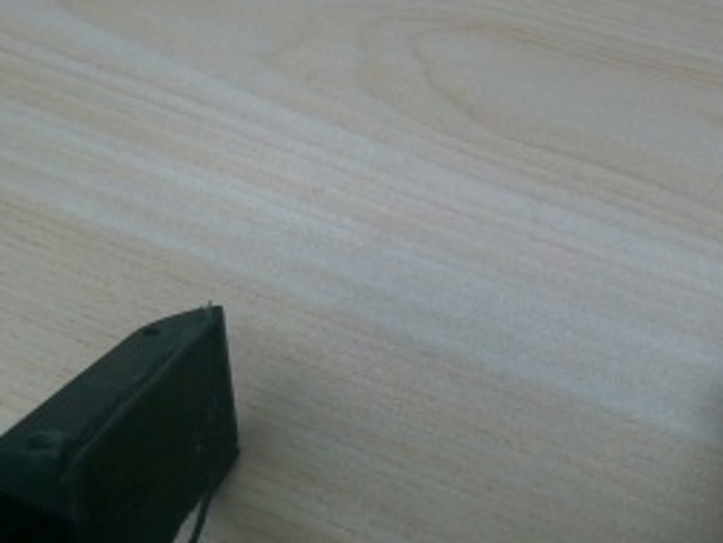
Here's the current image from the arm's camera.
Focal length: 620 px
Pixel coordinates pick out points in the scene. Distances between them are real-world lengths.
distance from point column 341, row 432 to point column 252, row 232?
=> 4.4 cm
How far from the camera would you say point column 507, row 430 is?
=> 9.8 cm
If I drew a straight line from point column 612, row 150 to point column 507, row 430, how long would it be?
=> 6.4 cm
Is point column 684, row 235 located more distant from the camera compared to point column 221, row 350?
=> yes
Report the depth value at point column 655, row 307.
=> 10.5 cm
